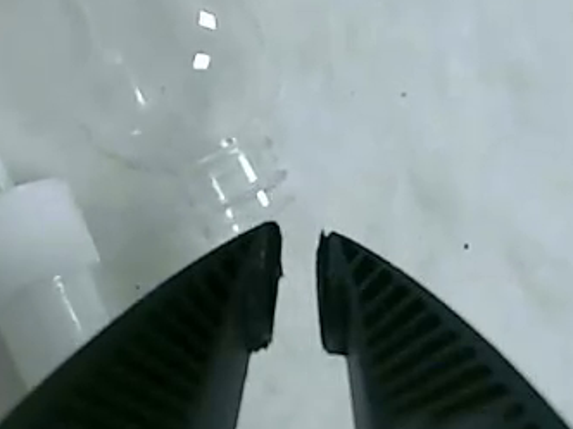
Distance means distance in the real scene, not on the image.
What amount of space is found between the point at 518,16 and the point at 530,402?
0.413ft

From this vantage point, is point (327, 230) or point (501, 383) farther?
point (327, 230)

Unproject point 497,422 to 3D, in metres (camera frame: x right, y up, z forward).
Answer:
(0.025, -0.025, 0.093)

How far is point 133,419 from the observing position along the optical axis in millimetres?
95

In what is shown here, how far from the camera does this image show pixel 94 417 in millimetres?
95

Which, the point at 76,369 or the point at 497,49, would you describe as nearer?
the point at 76,369

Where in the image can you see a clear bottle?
(140, 45)

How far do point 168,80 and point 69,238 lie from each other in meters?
0.041

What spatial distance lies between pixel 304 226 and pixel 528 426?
84mm

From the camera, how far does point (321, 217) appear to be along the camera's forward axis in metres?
0.171

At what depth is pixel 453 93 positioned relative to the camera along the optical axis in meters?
0.184

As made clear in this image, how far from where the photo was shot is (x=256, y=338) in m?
0.127

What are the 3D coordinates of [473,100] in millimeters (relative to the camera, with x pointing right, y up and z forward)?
(45, 28, 185)

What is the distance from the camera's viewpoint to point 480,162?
0.181m

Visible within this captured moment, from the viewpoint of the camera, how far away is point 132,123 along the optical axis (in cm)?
16.9

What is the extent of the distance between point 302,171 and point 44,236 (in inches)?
2.18

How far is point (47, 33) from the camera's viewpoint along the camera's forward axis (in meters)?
0.170

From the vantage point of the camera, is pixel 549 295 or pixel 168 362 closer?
pixel 168 362
